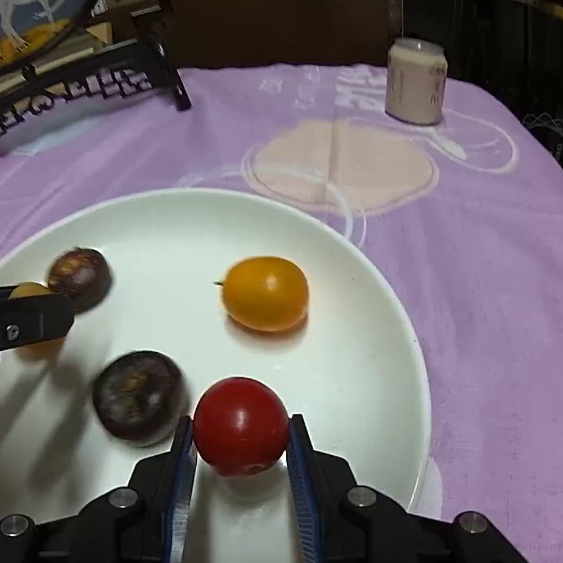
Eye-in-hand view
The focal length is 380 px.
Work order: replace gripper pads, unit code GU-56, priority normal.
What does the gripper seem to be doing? It seems to be picking up or placing a small round red item on a white plate.
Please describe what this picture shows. A black gripper holds a round red item over a white plate with dark brown and orange-yellow items, on a table with a purple cloth.
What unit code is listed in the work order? GU-56
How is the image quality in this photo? The photo is a little soft and grainy, with a dark background behind the table.
Does the red tomato near (x=241, y=426) stretch wider than 10 millimeters? (Y/N) Y
